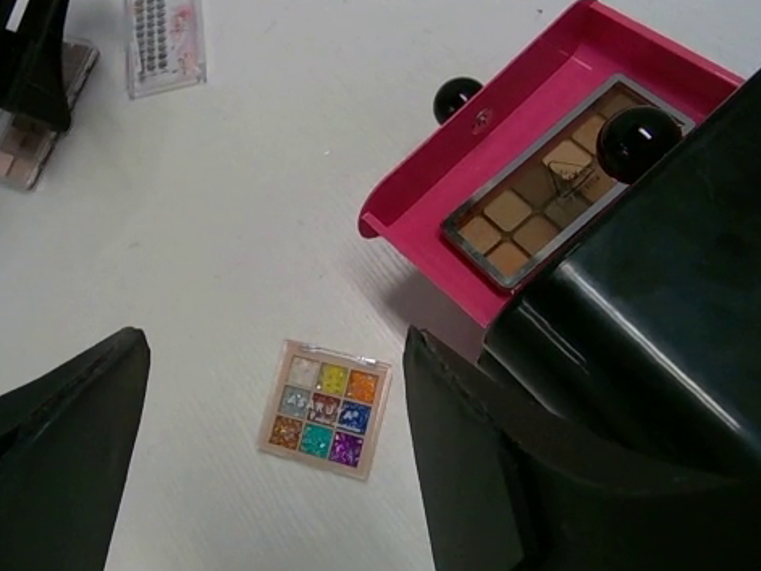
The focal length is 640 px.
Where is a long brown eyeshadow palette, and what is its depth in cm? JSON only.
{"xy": [522, 215], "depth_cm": 32.3}
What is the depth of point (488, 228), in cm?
32.6
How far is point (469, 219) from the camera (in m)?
0.33
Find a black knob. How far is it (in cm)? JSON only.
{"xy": [637, 135], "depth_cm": 24.0}
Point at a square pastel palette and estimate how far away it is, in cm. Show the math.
Pixel: (325, 410)
Edge pixels: (311, 465), (339, 353)
Apparent size = √((339 − 311)² + (465 − 353)²) = 115 px
Real size ≈ 7.0 cm
Depth = focal length × real size / apparent size = 640 × 7.0 / 115 = 39.0 cm
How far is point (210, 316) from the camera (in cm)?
42.7
